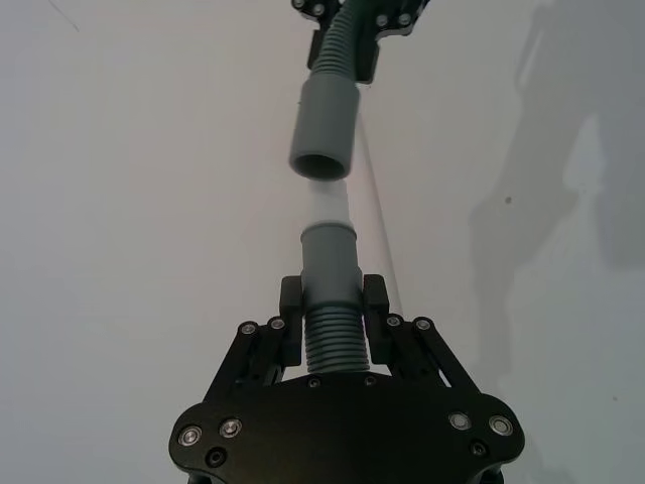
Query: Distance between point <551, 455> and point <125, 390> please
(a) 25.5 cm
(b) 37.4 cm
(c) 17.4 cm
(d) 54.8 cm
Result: b
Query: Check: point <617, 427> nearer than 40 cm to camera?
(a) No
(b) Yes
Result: b
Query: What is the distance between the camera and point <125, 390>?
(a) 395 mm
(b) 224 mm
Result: a
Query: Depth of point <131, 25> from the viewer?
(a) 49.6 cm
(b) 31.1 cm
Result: a
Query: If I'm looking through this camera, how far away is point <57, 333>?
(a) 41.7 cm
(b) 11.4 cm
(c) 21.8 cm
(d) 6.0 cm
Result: a
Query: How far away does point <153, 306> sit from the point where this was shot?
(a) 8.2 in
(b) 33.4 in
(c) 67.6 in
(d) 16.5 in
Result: d
